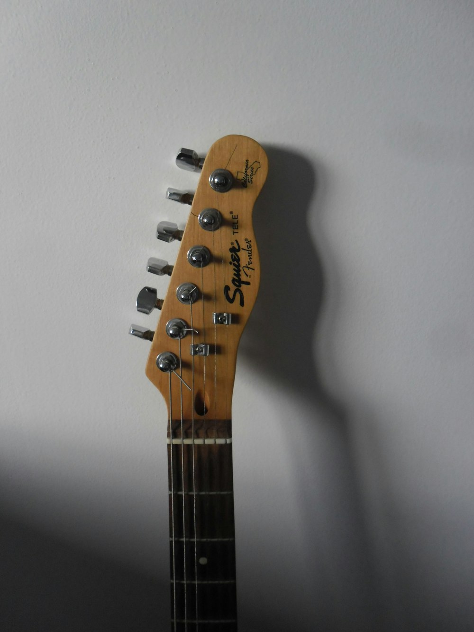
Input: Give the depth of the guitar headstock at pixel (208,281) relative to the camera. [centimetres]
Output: 42.7 centimetres
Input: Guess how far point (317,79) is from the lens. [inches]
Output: 17.6 inches
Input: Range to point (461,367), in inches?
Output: 18.9 inches
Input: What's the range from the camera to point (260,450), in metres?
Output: 0.493 metres
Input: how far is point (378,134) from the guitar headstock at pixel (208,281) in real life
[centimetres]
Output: 15.3 centimetres
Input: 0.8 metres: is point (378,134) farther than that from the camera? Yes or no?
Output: no
